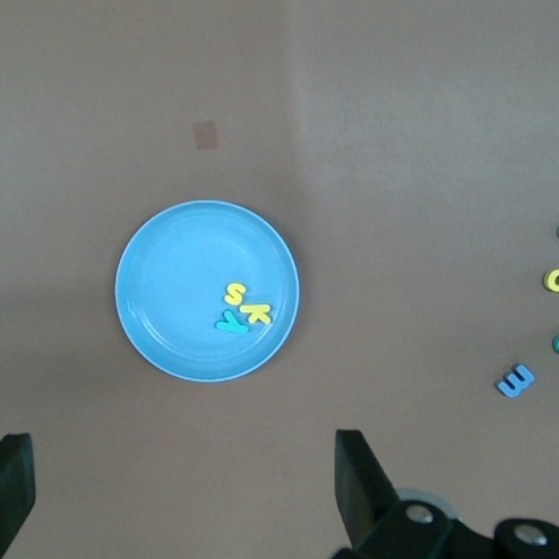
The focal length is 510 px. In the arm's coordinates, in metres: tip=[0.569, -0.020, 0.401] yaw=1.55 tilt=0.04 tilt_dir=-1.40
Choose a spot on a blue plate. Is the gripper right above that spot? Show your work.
Blue plate: pixel (198, 248)
Going straight down, the gripper lands at: (225, 269)
Offset right in the image ≈ -0.029 m
Offset up in the image ≈ 0.023 m
Image right, in the arm's axes = (cos(yaw), sin(yaw)) = (cos(1.55), sin(1.55)) = (0.021, 1.000)
Image up, in the arm's axes = (-sin(yaw), cos(yaw)) = (-1.000, 0.021)
Move = offset right · image right + offset up · image up = -0.029 · (0.021, 1.000) + 0.023 · (-1.000, 0.021) = (-0.024, -0.029) m
Goal = tip + move = (0.569, -0.020) + (-0.024, -0.029) = (0.545, -0.049) m
Distance to move = √((-0.024)² + (-0.029)²) = 0.038 m
Lined up (within 0.02 m)? 0.038 ≥ 0.02, so no
